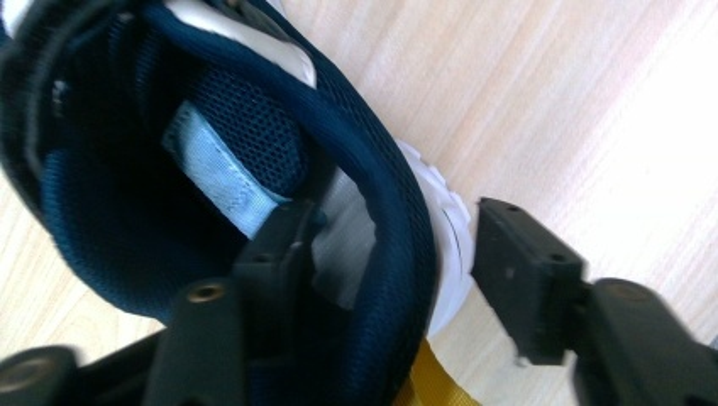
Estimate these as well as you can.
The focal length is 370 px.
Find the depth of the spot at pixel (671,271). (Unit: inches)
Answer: 6.2 in.
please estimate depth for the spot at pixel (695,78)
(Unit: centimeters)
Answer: 14.5 cm.
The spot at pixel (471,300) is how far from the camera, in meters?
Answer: 0.165 m.
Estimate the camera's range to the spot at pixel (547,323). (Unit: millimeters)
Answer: 73 mm.
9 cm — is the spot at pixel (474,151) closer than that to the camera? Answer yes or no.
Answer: No.
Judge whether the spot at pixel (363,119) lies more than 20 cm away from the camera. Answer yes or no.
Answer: No.
